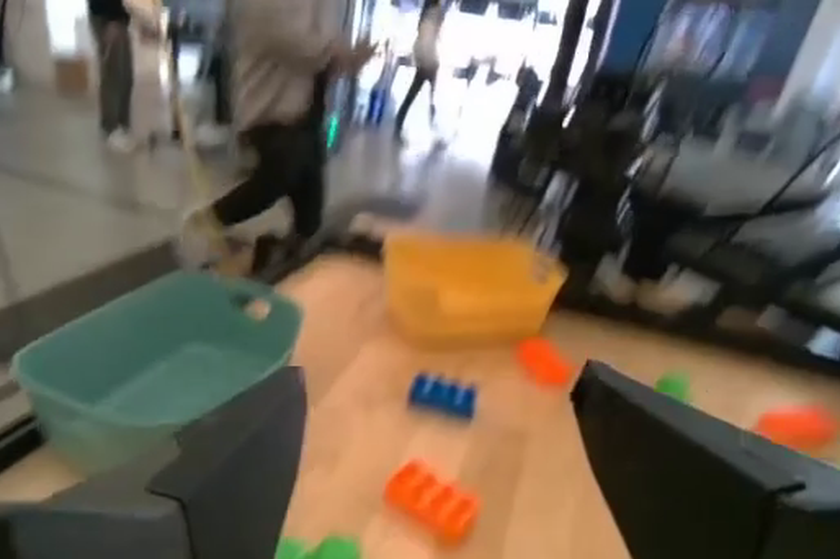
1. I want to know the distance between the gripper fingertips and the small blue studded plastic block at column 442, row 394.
39.6 centimetres
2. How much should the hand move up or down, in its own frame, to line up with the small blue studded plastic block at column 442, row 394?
19.8 centimetres down
